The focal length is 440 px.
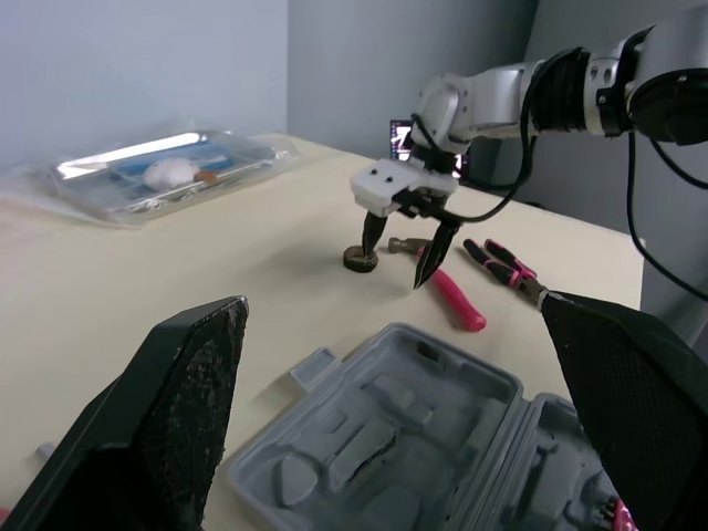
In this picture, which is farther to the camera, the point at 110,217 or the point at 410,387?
the point at 110,217

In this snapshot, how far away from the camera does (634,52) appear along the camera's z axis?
0.960 feet

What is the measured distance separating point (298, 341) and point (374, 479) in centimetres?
14.0

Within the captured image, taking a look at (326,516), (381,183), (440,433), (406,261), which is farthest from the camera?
(406,261)

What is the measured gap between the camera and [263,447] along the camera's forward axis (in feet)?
0.840

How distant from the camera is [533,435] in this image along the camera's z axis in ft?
0.949

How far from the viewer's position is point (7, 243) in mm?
445

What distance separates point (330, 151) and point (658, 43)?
703 millimetres

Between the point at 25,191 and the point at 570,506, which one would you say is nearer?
the point at 570,506

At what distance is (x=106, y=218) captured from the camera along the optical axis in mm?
514

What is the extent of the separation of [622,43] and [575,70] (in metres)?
0.031

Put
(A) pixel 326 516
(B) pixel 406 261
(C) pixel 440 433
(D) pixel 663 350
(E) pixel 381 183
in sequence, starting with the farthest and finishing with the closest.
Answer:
1. (B) pixel 406 261
2. (E) pixel 381 183
3. (C) pixel 440 433
4. (A) pixel 326 516
5. (D) pixel 663 350

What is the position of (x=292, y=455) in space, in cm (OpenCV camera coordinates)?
(-3.9, 10.9, 25.5)

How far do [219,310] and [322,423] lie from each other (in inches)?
8.40

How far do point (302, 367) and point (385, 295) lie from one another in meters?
0.149

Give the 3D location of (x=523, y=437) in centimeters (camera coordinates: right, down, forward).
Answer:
(10.7, 11.0, 28.3)

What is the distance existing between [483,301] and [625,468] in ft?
1.283

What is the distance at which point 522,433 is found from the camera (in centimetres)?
28.7

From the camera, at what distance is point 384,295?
441 millimetres

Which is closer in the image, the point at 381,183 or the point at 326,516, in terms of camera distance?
the point at 326,516

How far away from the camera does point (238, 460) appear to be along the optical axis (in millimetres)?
246

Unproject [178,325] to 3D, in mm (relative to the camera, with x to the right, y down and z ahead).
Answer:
(-31, 10, 74)

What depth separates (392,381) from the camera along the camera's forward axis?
0.322 m
